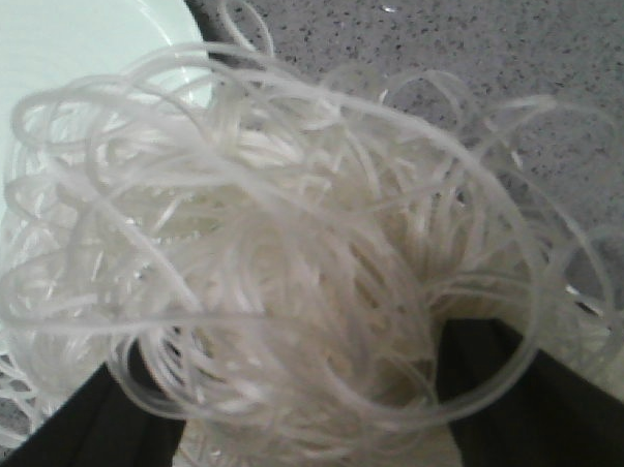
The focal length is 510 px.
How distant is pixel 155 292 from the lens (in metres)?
0.102

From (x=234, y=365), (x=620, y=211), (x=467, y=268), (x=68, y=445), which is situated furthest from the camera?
(x=620, y=211)

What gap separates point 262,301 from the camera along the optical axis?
101 millimetres

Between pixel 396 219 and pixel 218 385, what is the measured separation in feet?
0.175

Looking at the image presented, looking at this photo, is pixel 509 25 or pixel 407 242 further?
pixel 509 25

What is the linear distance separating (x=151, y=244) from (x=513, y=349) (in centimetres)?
7.4

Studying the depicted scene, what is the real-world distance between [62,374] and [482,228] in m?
0.107

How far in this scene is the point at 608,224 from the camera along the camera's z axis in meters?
0.207

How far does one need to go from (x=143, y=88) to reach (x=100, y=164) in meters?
0.094

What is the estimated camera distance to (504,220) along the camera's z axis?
128 mm

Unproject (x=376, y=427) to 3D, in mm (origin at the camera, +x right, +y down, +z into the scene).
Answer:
(12, 36, 96)

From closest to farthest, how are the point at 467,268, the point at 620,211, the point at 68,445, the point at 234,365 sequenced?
the point at 68,445, the point at 234,365, the point at 467,268, the point at 620,211

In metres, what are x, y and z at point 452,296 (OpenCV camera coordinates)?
(0.031, 0.014, 0.113)

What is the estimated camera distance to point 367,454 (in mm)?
100

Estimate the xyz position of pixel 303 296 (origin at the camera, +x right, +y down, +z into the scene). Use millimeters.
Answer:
(-2, 12, 102)

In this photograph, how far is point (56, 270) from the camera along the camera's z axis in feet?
0.431

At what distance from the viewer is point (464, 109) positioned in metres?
0.217

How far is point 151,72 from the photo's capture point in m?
0.210

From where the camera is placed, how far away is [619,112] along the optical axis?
21.6 centimetres

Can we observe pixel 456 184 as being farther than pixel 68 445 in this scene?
Yes

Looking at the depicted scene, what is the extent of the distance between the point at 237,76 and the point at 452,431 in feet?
0.330

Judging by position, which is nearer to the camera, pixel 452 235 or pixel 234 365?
pixel 234 365

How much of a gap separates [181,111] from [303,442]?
0.272ft
